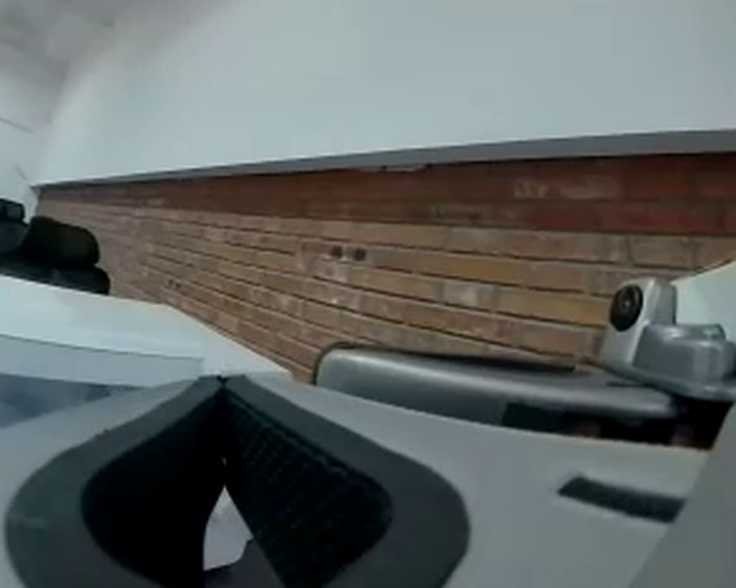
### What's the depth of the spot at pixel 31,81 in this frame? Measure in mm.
2865 mm, roughly.

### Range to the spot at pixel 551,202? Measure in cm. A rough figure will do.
Roughly 82 cm from the viewpoint.

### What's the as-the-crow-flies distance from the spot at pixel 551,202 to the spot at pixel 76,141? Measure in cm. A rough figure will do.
About 321 cm, straight-line.

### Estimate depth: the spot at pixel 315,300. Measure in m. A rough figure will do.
About 1.09 m.

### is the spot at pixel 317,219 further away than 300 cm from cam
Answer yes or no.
no

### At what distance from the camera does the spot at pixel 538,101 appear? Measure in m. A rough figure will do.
I'd estimate 0.70 m.

